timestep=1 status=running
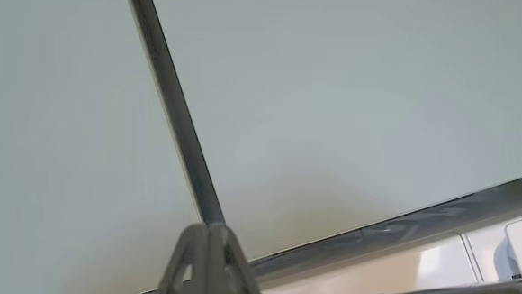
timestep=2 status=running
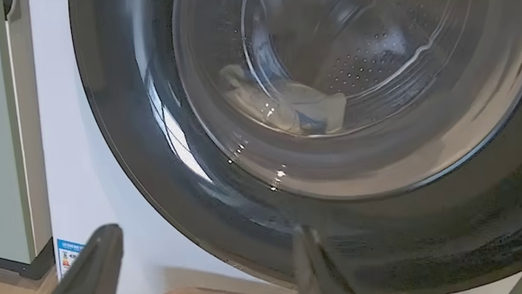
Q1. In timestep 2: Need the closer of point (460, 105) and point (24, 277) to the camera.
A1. point (460, 105)

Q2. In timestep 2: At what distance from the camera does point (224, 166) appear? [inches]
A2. approx. 18.7 inches

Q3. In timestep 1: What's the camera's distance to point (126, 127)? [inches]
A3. approx. 21.5 inches

